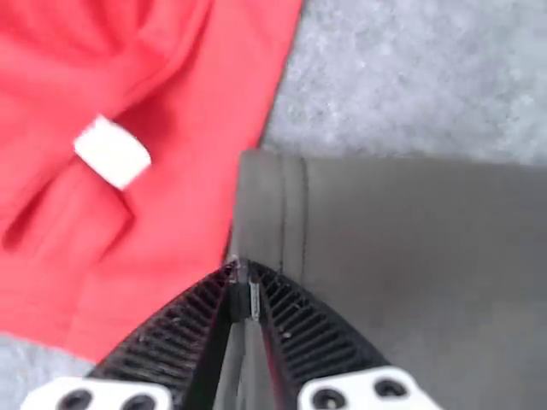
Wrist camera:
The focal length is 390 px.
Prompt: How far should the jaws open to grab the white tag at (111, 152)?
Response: Around 1.8 cm, I'd say.

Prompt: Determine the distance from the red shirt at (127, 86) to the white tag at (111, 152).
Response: ~1.8 cm

